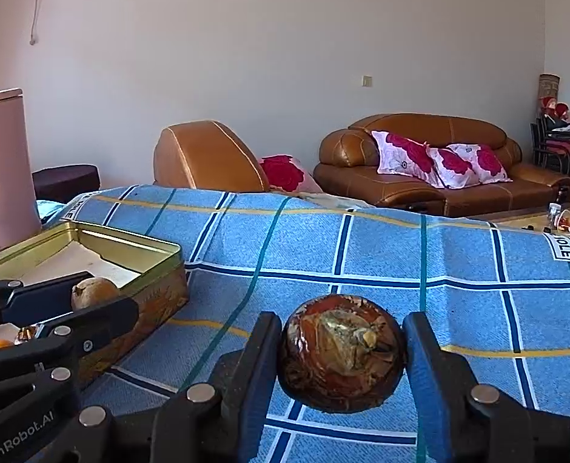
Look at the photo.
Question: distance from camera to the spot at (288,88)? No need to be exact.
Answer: approximately 257 cm

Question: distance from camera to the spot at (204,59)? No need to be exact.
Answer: approximately 231 cm

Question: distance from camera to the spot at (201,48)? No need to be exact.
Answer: approximately 228 cm

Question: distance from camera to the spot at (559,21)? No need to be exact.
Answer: approximately 293 cm

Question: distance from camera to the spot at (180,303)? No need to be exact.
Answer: approximately 33 cm

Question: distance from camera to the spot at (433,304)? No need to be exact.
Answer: approximately 29 cm

